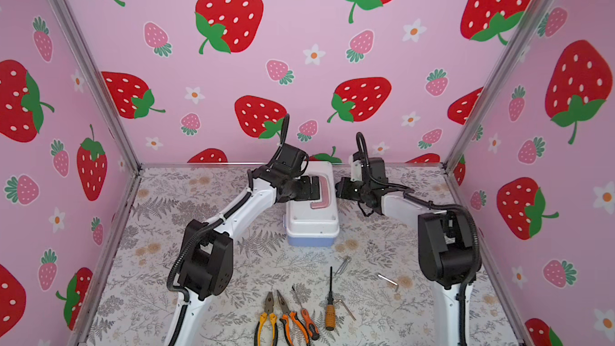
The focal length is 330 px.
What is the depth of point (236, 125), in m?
1.145
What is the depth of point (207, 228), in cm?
61.4
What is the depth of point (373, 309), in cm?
89.7
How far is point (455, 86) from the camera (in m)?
1.035
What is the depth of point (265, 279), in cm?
95.3
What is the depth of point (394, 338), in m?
0.849
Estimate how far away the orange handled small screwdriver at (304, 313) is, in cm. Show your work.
Actual size: about 15.2 cm
Edge pixels: (291, 287), (317, 339)
Size in pixels = sqrt((317 - 291)^2 + (339 - 287)^2) = 58 px
Distance from the camera = focal length * actual size / size in pixels = 330 * 15.2 / 58 = 86.5 cm
